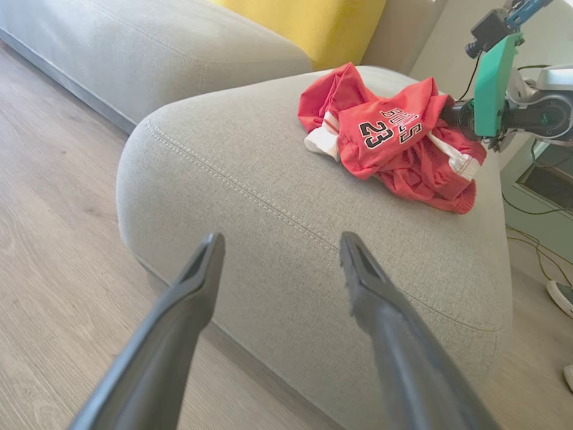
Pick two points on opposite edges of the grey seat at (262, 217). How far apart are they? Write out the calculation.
Physical span ≈ 51.1 cm
Endpoints: (123, 150), (509, 336)
Span in pixels = √((509 - 123)² + (336 - 150)²) = 428 px
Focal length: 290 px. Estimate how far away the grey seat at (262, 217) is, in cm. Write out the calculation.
Distance = focal length × physical span / span in pixels = 290 × 51.1 / 428 = 34.6 cm
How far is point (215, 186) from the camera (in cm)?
33.6
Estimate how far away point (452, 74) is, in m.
1.240
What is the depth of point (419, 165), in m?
0.333
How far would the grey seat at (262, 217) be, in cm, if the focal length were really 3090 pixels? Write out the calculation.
Distance = focal length × physical span / span in pixels = 3090 × 51.1 / 428 = 368.9 cm
